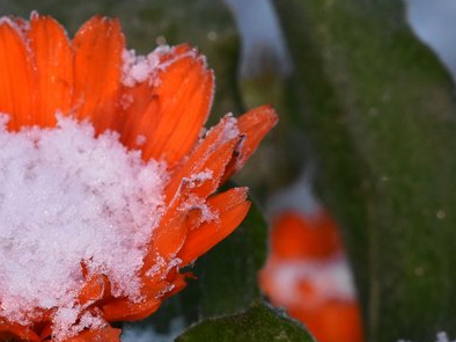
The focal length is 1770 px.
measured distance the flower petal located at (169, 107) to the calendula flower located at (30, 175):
17 mm.
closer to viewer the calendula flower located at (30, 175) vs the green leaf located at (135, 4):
The calendula flower.
